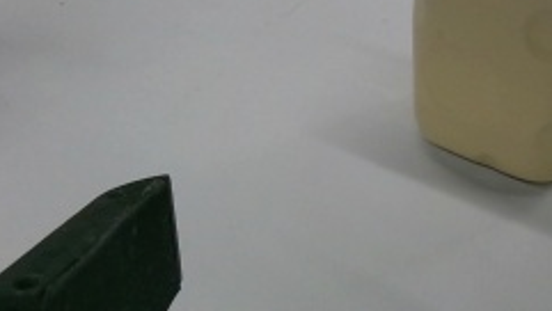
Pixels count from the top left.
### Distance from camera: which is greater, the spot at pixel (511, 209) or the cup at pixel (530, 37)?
spot at pixel (511, 209)

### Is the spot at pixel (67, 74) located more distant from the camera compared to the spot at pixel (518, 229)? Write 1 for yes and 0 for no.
1

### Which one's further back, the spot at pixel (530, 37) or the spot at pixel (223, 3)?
spot at pixel (223, 3)

